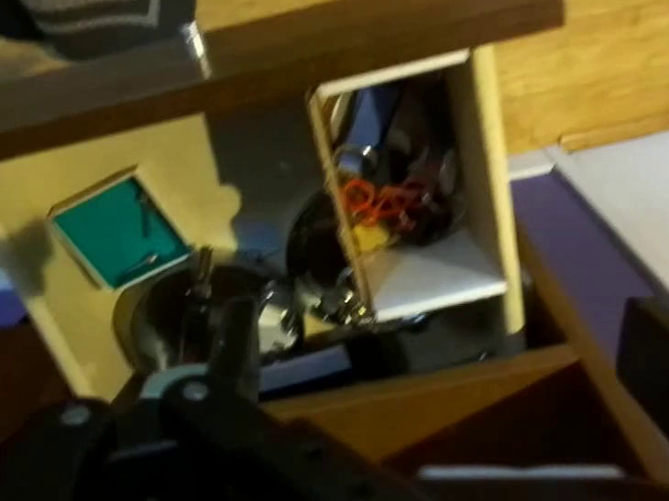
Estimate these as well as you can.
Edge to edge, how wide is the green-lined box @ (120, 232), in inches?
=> 2.7 inches.
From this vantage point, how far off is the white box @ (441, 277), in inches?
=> 15.9 inches.
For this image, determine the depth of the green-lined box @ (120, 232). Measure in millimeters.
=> 460 millimeters.
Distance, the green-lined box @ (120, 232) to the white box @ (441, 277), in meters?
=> 0.218 meters.
